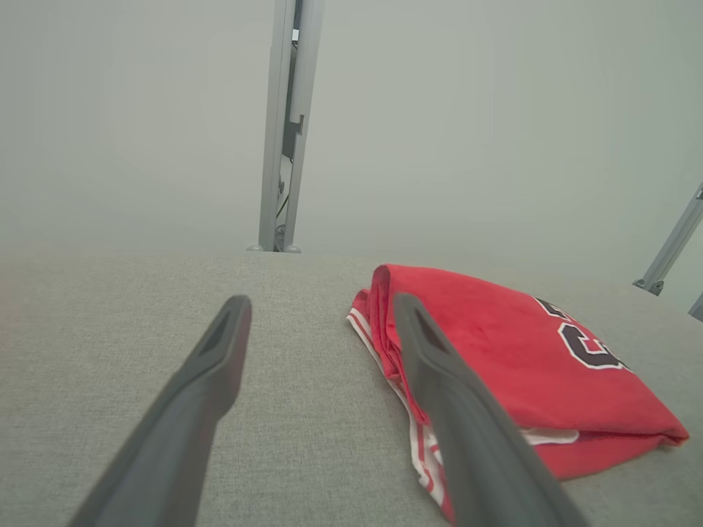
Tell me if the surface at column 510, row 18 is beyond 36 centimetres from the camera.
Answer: Yes
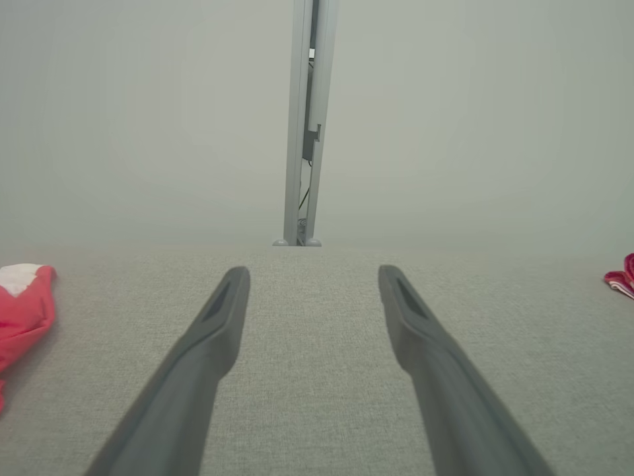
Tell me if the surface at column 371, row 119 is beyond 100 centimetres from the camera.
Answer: No
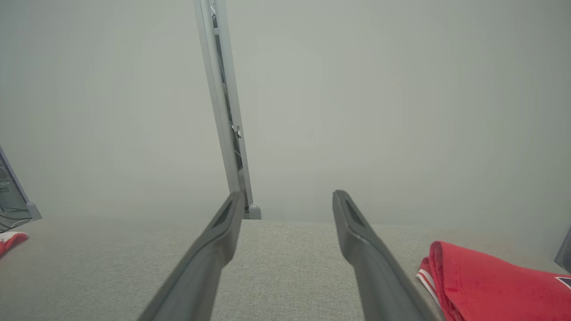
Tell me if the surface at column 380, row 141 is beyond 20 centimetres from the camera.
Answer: Yes
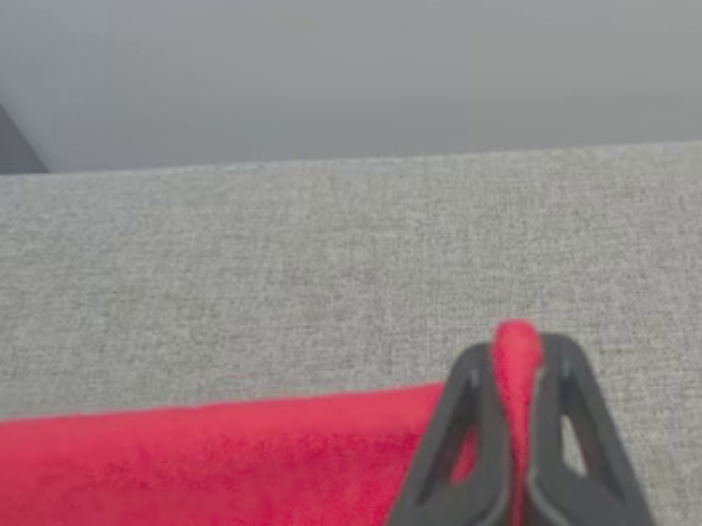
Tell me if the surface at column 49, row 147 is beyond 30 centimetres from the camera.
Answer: Yes
